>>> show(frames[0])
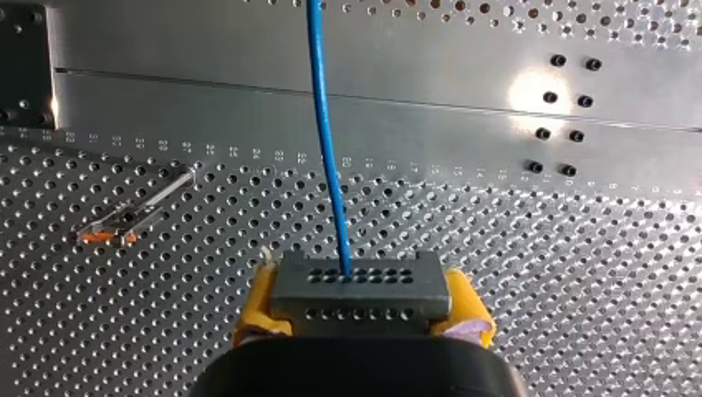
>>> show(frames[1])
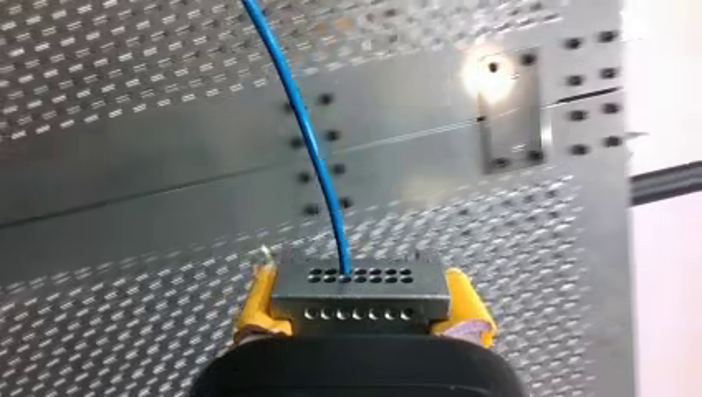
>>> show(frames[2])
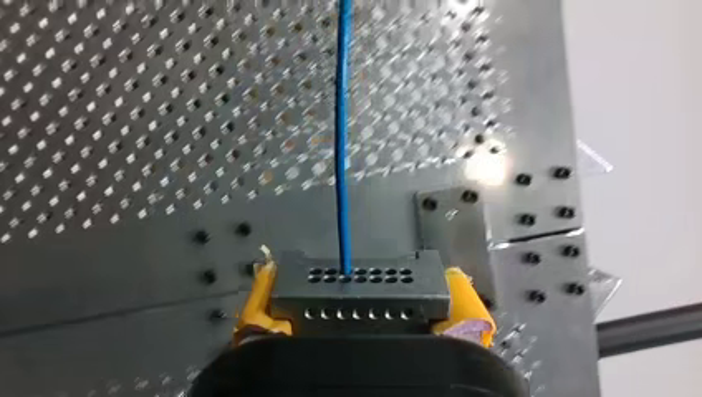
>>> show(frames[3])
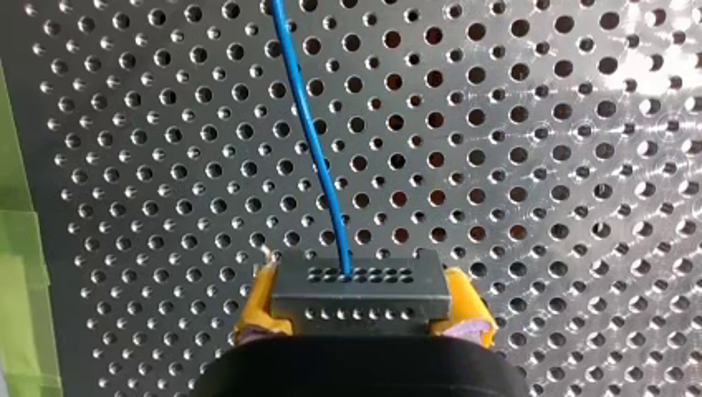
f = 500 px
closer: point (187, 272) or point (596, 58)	point (596, 58)
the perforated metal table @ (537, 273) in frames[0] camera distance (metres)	0.48
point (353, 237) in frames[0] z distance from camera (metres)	0.46
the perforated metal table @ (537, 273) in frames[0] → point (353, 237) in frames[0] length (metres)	0.18
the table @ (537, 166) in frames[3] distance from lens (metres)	0.25
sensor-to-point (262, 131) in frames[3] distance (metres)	0.26
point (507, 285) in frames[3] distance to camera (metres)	0.27
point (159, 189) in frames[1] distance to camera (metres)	0.43
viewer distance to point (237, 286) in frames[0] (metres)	0.48
